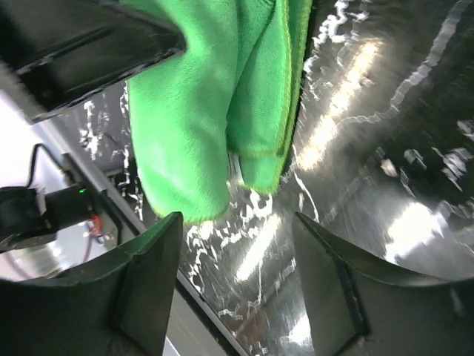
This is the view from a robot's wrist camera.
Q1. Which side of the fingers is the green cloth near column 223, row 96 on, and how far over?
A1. 0.8cm left

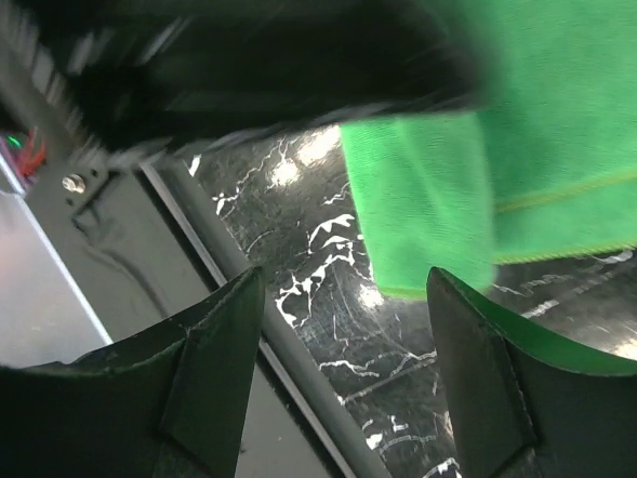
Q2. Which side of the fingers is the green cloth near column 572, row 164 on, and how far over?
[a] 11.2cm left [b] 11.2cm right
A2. [b]

